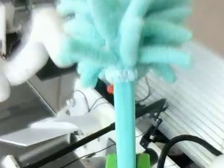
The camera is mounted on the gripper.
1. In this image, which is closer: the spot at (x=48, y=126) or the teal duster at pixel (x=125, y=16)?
the teal duster at pixel (x=125, y=16)
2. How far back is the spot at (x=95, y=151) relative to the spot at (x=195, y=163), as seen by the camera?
approx. 38.6 cm
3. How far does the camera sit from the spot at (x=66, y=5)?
approx. 11.4 cm
